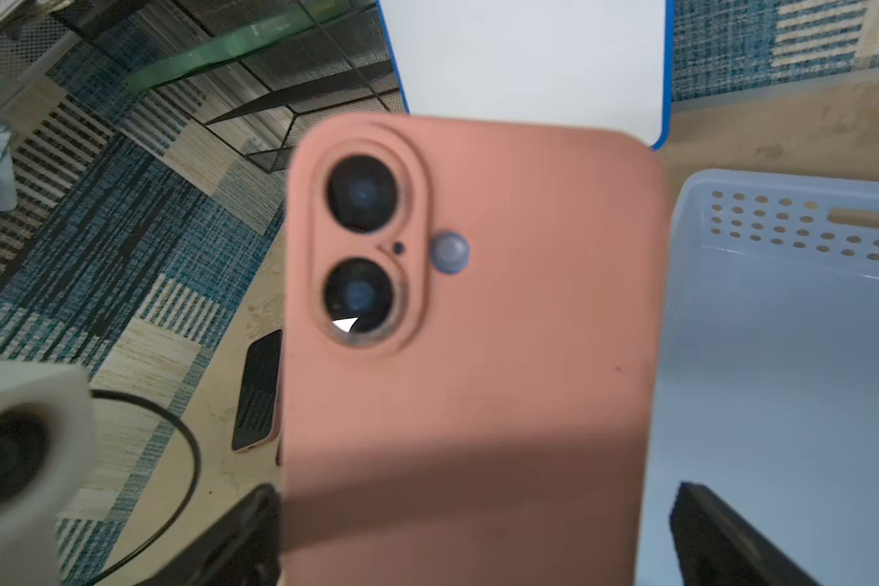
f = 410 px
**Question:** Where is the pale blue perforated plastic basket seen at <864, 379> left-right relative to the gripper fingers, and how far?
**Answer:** Right: 10.6 inches

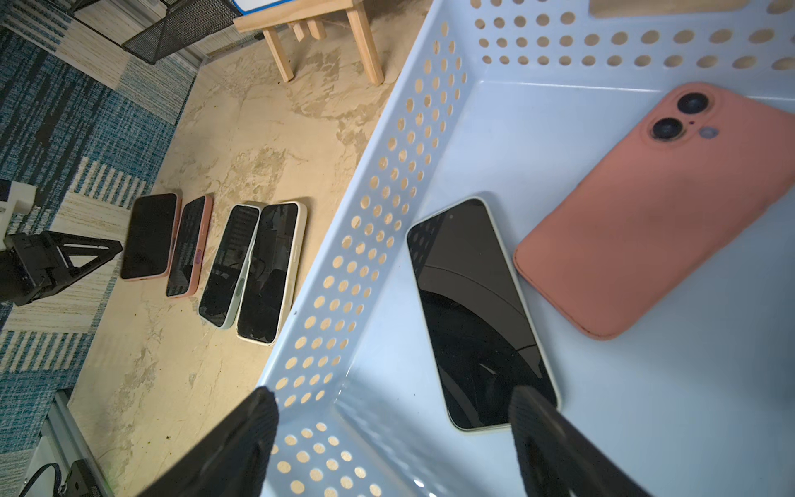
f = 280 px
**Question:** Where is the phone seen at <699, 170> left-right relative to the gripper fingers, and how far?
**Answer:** Right: 6.9 inches

